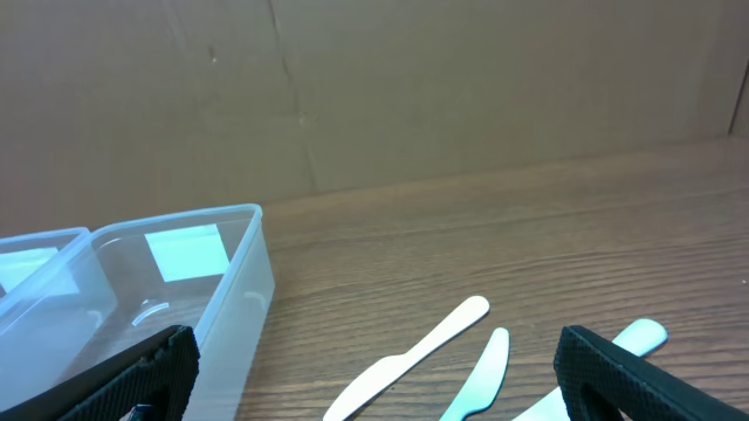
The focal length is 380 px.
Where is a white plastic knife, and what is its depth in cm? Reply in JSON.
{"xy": [476, 395], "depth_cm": 27.4}
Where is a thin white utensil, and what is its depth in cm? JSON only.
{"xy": [391, 367], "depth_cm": 30.7}
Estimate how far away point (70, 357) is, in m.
0.366
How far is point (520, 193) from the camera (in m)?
0.534
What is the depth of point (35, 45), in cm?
53.8
